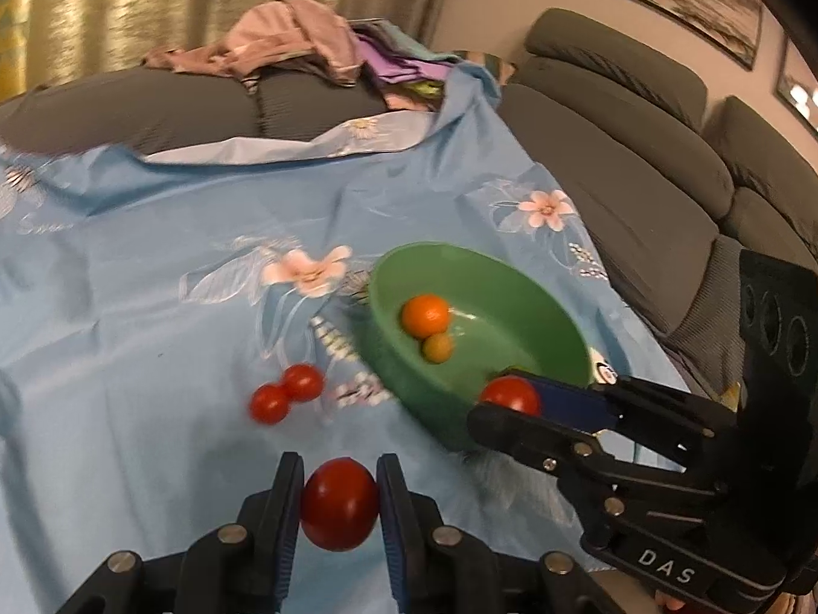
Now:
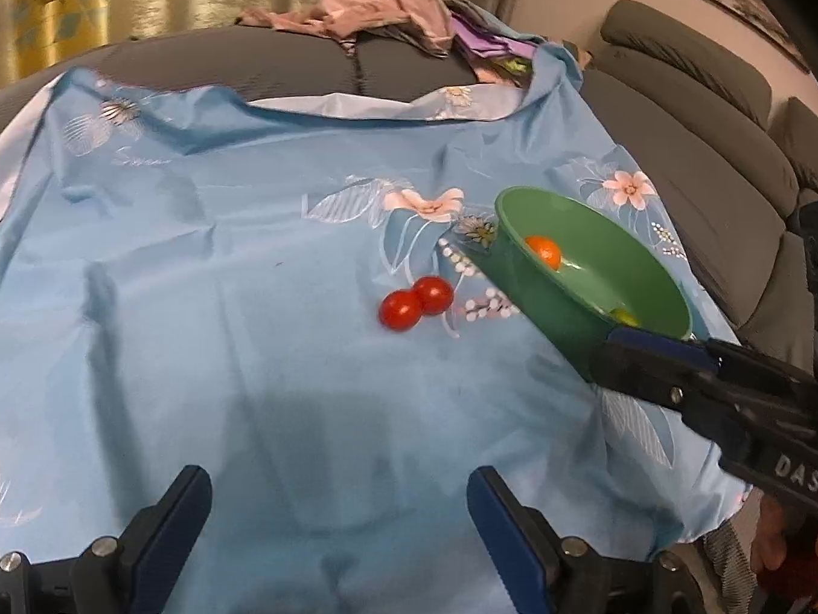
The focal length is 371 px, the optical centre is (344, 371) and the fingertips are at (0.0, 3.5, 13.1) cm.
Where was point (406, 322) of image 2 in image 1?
[276, 416]
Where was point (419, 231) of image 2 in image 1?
[294, 310]
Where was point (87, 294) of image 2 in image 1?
out of view
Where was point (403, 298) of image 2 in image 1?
[272, 392]
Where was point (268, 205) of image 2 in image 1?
[150, 291]
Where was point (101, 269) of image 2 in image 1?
[2, 376]
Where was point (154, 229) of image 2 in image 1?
[46, 329]
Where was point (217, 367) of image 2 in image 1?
[108, 471]
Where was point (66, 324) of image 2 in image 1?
out of view
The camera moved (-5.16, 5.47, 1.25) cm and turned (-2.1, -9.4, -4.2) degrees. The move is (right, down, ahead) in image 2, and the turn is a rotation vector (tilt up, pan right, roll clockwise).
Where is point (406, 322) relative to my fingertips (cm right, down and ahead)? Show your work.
In image 1: (276, 416)
Lens distortion: small
With the camera's turn undone = (276, 416) rotated by (2.1, 9.4, 4.2) degrees = (335, 399)
Disparity in y = 399 - 322 = 77 px
Pixels from centre = 399 - 371 = 28 px
Depth = (focal length × move down - pixels from centre × move ahead) / disparity = (371 × 5.47 - 28 × 1.25) / 77 = (2029.37 - 35) / 77 = 1994.37 / 77 = 25.9 cm
Right of the camera = (x - centre x) × depth / focal length = (406 - 344) × 25.9 / 371 = 4.3 cm
Down from the camera = (y - centre y) × depth / focal length = (322 - 371) × 25.9 / 371 = -3.4 cm
From the fingertips = (right, down, depth) - fingertips = (4.3, -3.4, 25.9) - (0.0, 3.5, 13.1) = (4.3, -6.9, 12.8) cm
Would the fingertips close on that exact spot? no
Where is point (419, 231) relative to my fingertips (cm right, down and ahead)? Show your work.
In image 1: (294, 310)
Lens distortion: too large to triangulate
Estimated depth ≈ 29.5 cm
Right of the camera ≈ 6.4 cm
Down from the camera ≈ -11.9 cm
From the fingertips = (right, down, depth) - fingertips = (6.4, -11.9, 29.5) - (0.0, 3.5, 13.1) = (6.4, -15.4, 16.4) cm
Would the fingertips close on that exact spot? no
